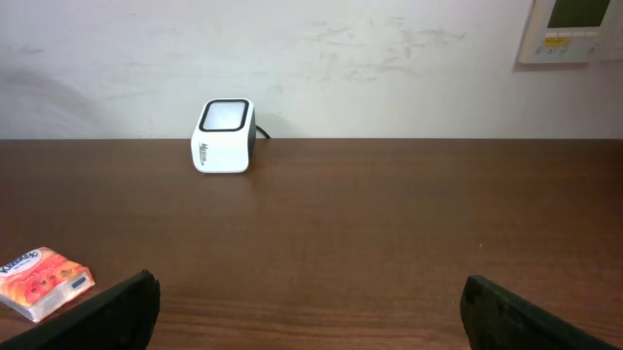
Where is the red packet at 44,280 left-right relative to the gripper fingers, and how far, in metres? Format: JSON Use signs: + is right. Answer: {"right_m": -0.243}
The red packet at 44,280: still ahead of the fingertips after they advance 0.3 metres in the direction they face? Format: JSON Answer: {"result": false}
